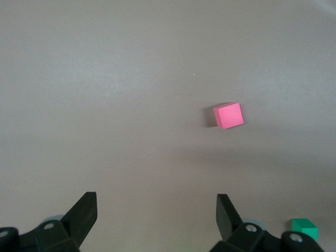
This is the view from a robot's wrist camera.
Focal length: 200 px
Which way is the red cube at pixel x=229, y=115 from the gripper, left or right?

right

